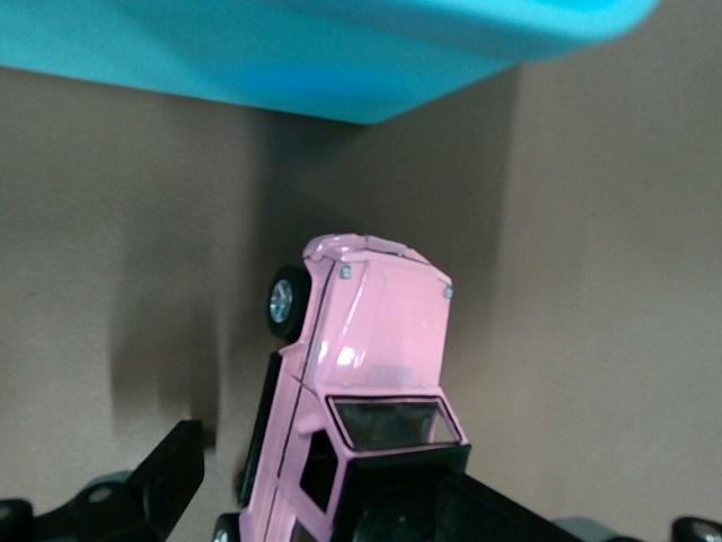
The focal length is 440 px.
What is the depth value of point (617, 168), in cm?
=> 18.0 cm
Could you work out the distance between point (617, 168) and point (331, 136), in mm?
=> 120 mm
